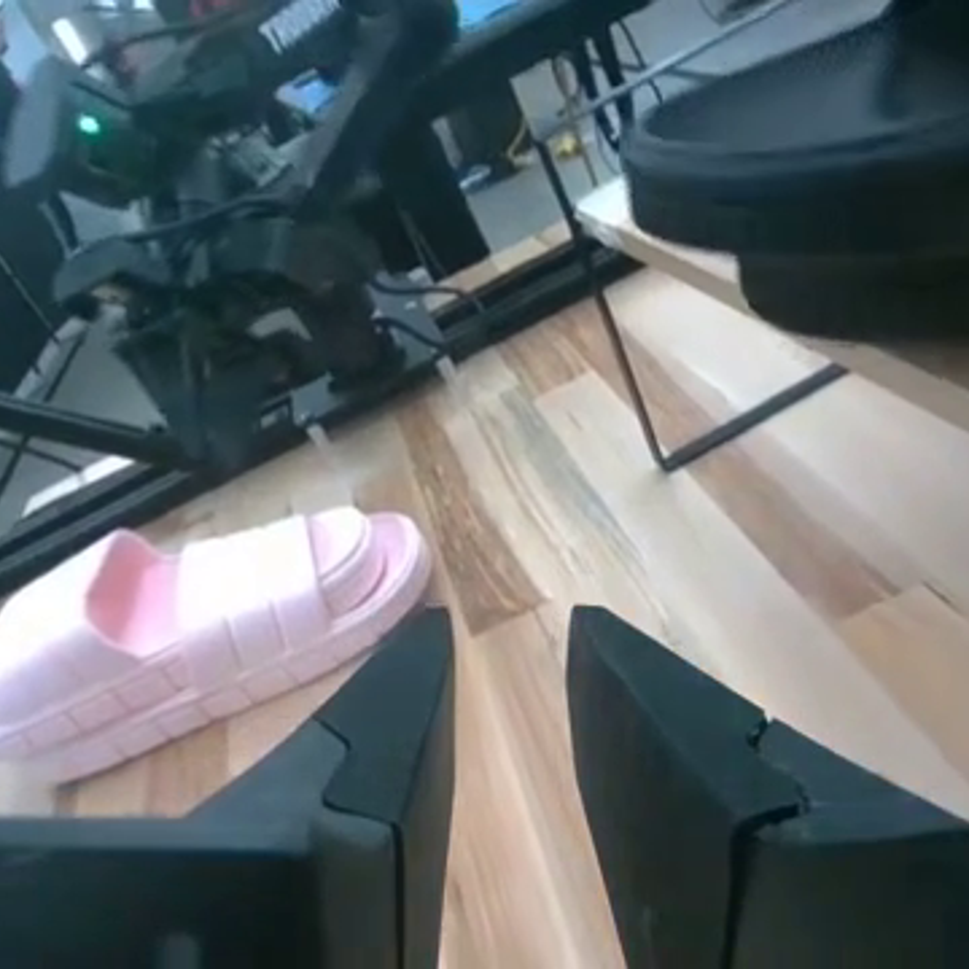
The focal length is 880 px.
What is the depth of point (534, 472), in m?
0.497
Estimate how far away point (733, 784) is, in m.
0.064
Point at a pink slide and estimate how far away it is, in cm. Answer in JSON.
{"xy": [146, 641], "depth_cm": 42.0}
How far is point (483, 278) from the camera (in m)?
0.733
